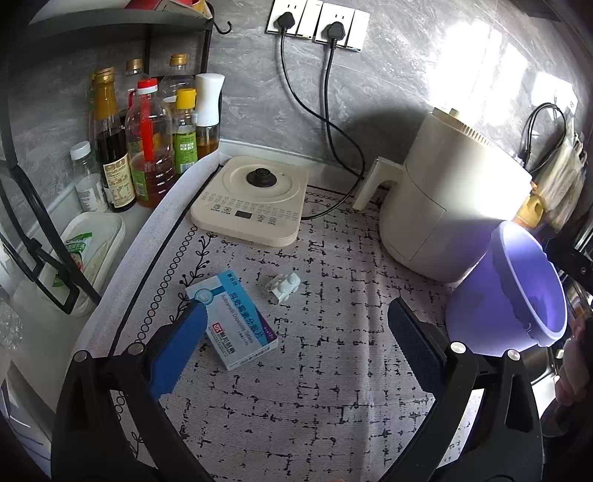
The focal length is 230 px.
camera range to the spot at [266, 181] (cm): 40.5
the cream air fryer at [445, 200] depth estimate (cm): 26.4
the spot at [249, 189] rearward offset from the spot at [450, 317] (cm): 10.8
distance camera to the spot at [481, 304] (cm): 21.2
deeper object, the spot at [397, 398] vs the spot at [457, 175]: spot at [457, 175]
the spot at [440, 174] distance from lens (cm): 25.6
